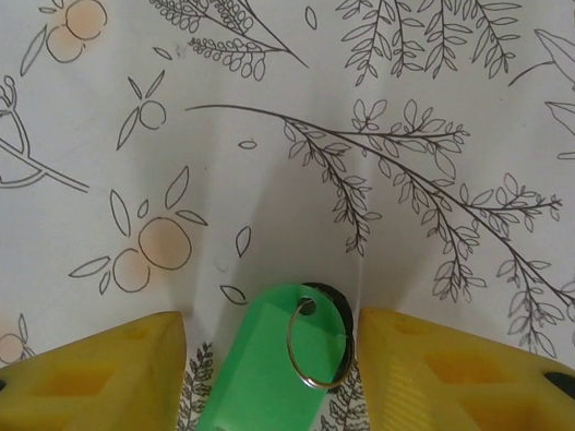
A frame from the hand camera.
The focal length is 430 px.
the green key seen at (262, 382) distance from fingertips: 1.0 cm.
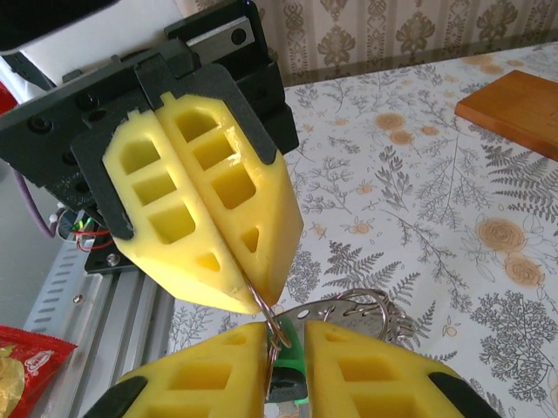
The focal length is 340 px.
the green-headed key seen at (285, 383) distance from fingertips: 2.1 cm.
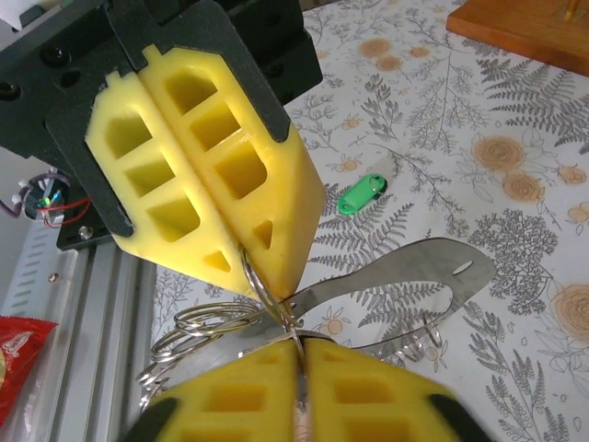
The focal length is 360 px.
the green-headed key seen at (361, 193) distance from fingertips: 23.4 cm.
